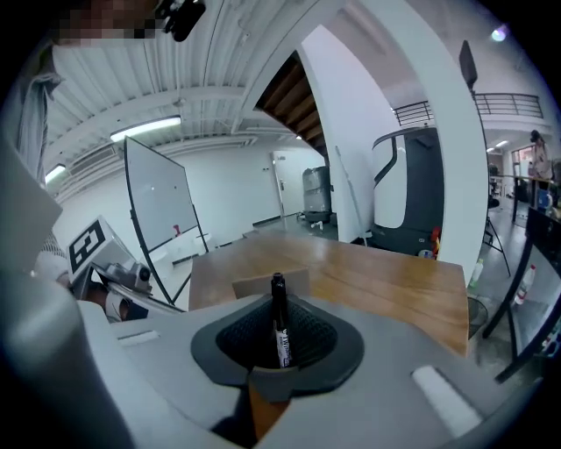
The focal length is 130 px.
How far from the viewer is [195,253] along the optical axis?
2900 mm

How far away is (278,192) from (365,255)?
362.9 cm

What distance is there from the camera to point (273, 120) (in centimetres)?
254.3

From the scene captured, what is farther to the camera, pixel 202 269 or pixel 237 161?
pixel 237 161

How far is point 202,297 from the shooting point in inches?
13.55

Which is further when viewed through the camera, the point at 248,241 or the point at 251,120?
the point at 251,120

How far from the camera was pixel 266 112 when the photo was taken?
79.84 inches

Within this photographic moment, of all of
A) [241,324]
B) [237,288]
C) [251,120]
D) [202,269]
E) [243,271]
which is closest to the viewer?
[241,324]

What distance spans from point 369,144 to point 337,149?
730 mm

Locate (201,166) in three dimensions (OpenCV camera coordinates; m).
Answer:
(-1.950, -1.482, 2.806)

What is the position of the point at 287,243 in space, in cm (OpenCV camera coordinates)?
(3.3, 8.7, 68.2)

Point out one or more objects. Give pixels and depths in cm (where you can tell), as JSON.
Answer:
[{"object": "black pen", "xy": [279, 326]}, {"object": "dark grey pen holder", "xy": [264, 285], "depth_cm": 13.0}, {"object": "whiteboard", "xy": [158, 210], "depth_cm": 92.3}]

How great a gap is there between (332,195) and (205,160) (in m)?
3.033

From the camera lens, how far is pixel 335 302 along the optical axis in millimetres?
260

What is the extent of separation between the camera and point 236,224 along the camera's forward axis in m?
3.393

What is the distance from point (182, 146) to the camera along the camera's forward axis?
2248mm

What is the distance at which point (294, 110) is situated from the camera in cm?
198.7

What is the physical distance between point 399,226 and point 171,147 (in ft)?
12.939
